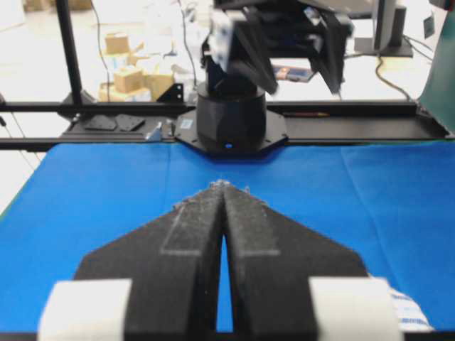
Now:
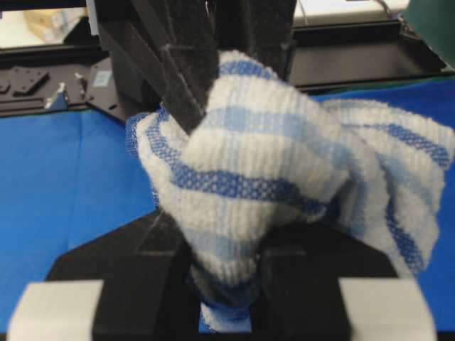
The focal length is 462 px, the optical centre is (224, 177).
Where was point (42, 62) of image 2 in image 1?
[140, 113]
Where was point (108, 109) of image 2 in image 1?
[191, 142]
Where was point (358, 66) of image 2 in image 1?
[381, 131]
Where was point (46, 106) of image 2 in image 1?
[146, 138]
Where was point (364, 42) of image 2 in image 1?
[387, 117]
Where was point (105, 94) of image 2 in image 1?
[188, 133]
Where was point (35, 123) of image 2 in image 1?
[137, 148]
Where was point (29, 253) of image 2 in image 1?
[135, 221]
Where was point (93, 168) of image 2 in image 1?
[179, 177]
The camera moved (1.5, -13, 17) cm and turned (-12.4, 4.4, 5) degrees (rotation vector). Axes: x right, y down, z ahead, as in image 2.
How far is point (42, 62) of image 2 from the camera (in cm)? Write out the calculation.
Match in image 1: (140, 113)
Lens distortion: small
Without the rotation = (140, 113) rotated by (12.4, -4.4, -5) degrees = (87, 14)
Shift in y = 14 - 62 = -48 px
Pixels from centre = 14 - 177 = -163 px
Depth = (focal length · move down - pixels from centre · move ahead) / shift = (462 · (-13) - (-163) · 17) / (-48) = (-6006 - (-2771)) / (-48) = -3235 / (-48) = 67.4 cm
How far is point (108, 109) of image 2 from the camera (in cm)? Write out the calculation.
Match in image 1: (191, 142)
Lens distortion: small
Without the rotation = (191, 142) rotated by (12.4, -4.4, -5) degrees = (145, 42)
Shift in y = 42 - 109 = -67 px
Pixels from centre = 42 - 177 = -135 px
Depth = (focal length · move down - pixels from centre · move ahead) / shift = (462 · (-13) - (-135) · 17) / (-67) = (-6006 - (-2295)) / (-67) = -3711 / (-67) = 55.4 cm
